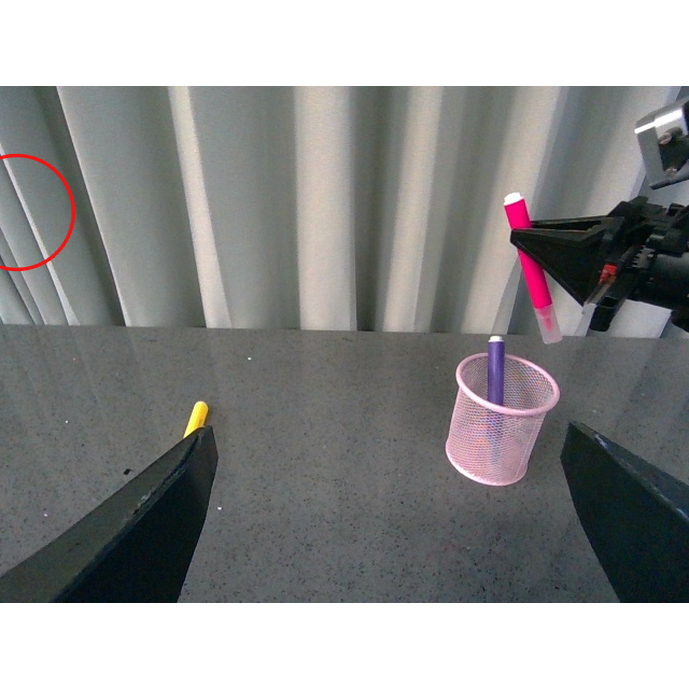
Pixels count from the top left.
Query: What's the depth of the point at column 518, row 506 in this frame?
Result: roughly 15.1 inches
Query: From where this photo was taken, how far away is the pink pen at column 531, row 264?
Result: roughly 12.6 inches
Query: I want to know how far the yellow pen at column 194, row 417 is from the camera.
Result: roughly 18.2 inches
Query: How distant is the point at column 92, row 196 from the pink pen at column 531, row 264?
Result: roughly 20.3 inches
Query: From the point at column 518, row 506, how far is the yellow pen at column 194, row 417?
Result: roughly 13.2 inches
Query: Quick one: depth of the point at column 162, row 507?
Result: roughly 3.0 inches
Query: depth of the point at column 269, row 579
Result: roughly 12.7 inches
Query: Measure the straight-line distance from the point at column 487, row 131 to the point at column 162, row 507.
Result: roughly 23.7 inches
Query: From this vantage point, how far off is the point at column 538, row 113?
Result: roughly 19.3 inches
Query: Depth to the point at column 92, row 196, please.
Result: roughly 20.8 inches
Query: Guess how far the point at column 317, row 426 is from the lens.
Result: roughly 18.6 inches
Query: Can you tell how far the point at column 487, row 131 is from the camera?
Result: roughly 21.5 inches
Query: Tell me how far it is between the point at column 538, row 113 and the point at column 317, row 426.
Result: roughly 17.2 inches
